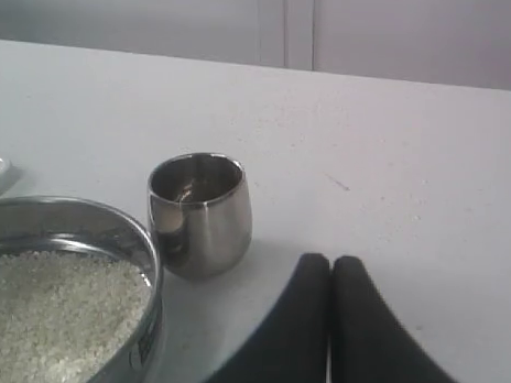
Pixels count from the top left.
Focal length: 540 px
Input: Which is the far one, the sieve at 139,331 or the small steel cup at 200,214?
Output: small steel cup
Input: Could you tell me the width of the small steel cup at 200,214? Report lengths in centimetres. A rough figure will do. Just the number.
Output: 8
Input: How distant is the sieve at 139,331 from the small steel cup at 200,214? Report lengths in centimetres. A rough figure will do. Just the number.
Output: 9
